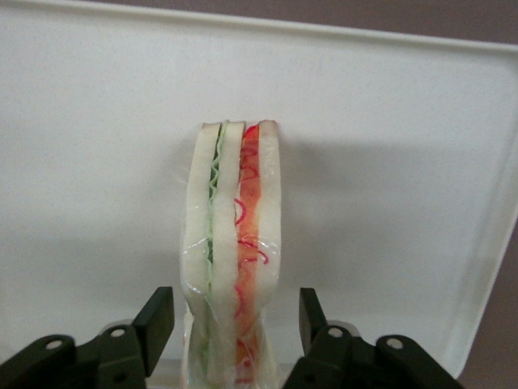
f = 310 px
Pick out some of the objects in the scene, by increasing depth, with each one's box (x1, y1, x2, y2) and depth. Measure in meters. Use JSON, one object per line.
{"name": "wrapped sandwich", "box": [181, 121, 281, 388], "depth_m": 0.133}
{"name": "white plastic tray", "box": [0, 2, 518, 375], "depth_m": 0.205}

